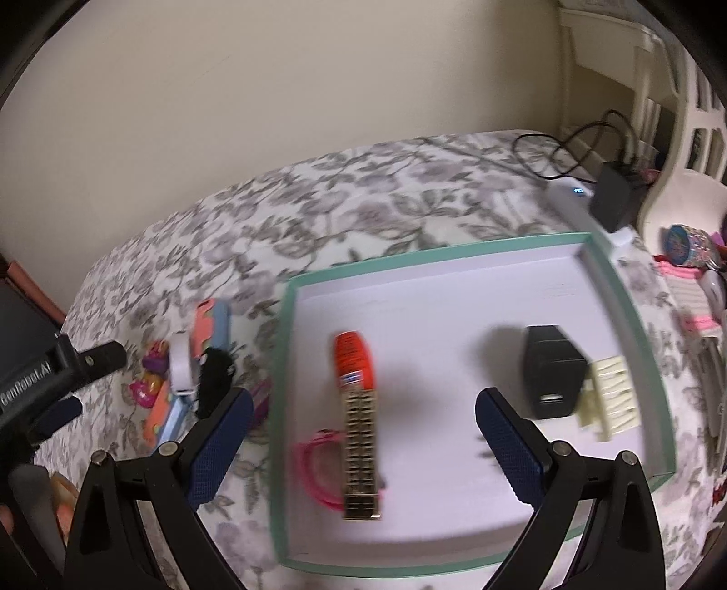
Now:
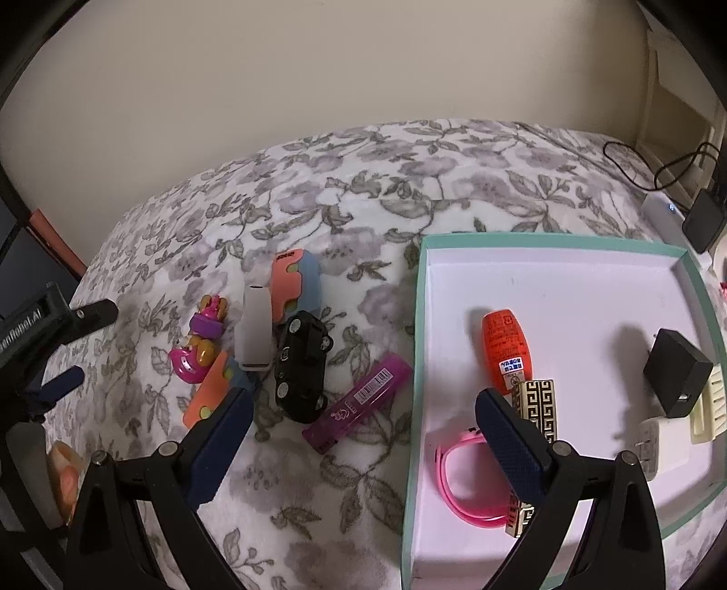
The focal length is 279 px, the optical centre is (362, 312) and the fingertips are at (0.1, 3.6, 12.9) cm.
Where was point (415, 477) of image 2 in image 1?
[282, 471]
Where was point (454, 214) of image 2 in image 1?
[331, 249]
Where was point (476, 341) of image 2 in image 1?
[333, 359]
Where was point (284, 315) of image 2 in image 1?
[201, 352]
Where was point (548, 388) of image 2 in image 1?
[369, 396]
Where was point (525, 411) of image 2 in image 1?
[346, 416]
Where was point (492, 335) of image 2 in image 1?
[337, 354]
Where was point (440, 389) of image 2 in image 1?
[301, 401]
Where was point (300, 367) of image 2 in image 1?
[213, 389]
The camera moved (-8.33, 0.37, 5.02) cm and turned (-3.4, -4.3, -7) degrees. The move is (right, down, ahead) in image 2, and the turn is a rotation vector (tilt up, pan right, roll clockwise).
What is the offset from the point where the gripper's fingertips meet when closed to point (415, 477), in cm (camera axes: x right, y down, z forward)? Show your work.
Match in image 1: (282, 471)
Lens distortion: too large to triangulate
Depth by eye ≈ 12.1 cm
Right of the camera ≈ 2.7 cm
Down from the camera ≈ 8.3 cm
Offset = (right, down, depth) - fingertips = (2.7, 8.3, 12.1) - (0.1, 3.6, 12.9) = (2.6, 4.7, -0.8) cm
Would the fingertips close on that exact spot? no
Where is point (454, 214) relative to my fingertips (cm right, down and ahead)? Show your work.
Match in image 1: (331, 249)
Lens distortion: too large to triangulate
Depth by eye ≈ 22.8 cm
Right of the camera ≈ 8.2 cm
Down from the camera ≈ -8.6 cm
Offset = (right, down, depth) - fingertips = (8.2, -8.6, 22.8) - (0.1, 3.6, 12.9) = (8.1, -12.2, 9.9) cm
Would the fingertips close on that exact spot? no
